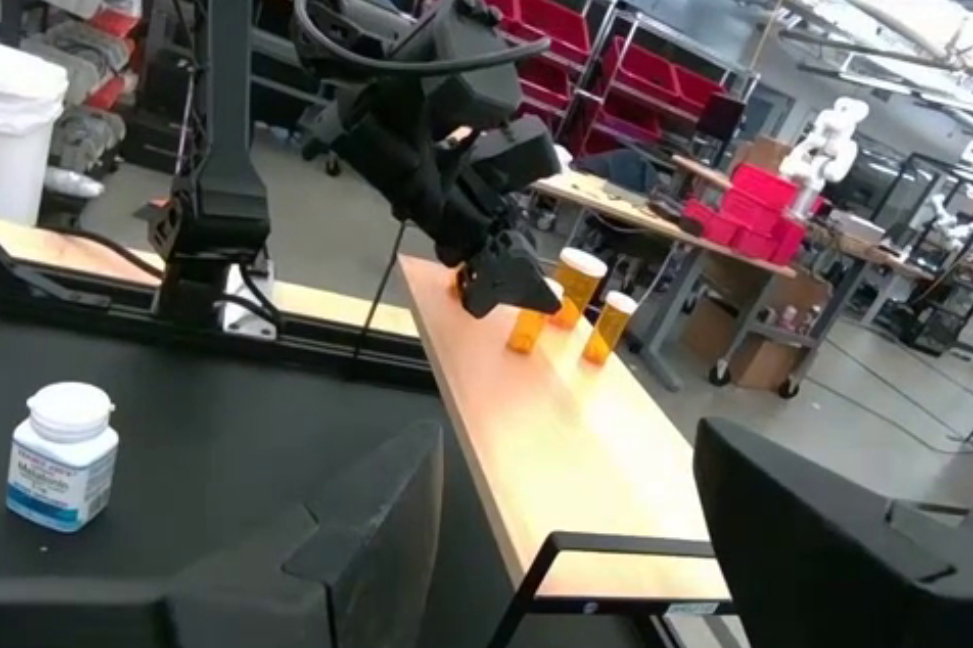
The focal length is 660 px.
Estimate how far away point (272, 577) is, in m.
0.058
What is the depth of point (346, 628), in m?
0.061
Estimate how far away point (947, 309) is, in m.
5.402
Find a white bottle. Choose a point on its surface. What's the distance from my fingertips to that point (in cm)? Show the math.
Where the fingertips would meet: pixel (568, 442), depth ≈ 10.9 cm
White bottle: pixel (66, 440), depth ≈ 38.1 cm
Forward = object depth - fingertip depth = 38.1 - 10.9 = 27.2 cm
Right of the fingertips ≈ -26.5 cm
Down from the fingertips ≈ 4.6 cm
Total distance = √(forward² + right² + down²) = √(27.2² + (-26.5)² + 4.6²) = 38.3 cm
